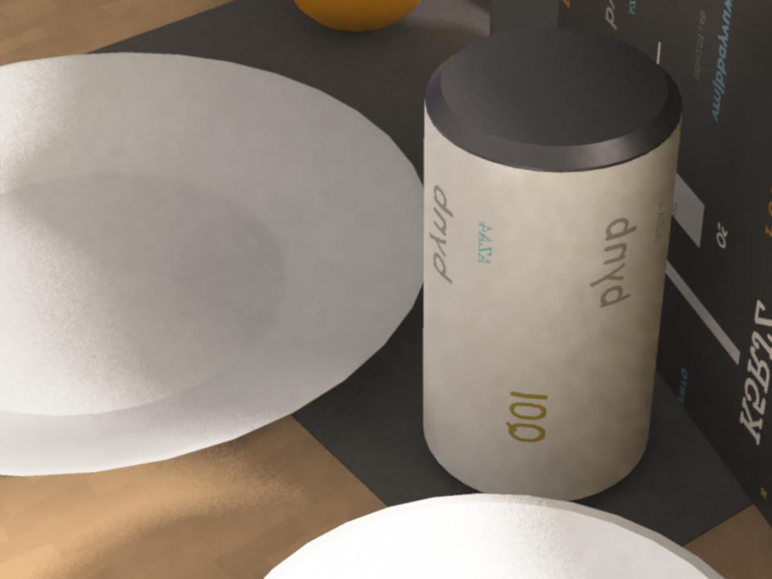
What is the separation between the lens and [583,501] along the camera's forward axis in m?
0.525

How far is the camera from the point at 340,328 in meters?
0.563

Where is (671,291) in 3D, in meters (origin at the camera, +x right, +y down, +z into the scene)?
(0.084, 0.001, 0.546)

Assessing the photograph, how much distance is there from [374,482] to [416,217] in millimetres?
101

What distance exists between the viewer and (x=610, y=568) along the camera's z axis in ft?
1.487

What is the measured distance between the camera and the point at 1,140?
654mm

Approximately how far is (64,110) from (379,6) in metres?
0.130

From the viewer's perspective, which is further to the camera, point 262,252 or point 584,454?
point 262,252

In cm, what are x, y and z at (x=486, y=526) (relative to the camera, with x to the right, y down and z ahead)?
(2.5, 5.9, 45.8)

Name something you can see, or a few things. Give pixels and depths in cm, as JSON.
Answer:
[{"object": "can", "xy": [545, 259], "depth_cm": 46.5}]

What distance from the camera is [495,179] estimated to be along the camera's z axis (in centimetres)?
45.5

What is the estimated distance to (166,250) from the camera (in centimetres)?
61.5

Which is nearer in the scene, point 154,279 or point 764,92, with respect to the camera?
point 764,92

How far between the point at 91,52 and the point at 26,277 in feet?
0.495

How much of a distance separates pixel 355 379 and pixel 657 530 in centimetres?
10.8

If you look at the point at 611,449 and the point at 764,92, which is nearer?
the point at 764,92

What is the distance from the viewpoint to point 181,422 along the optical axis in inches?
21.01

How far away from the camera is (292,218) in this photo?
0.623 m
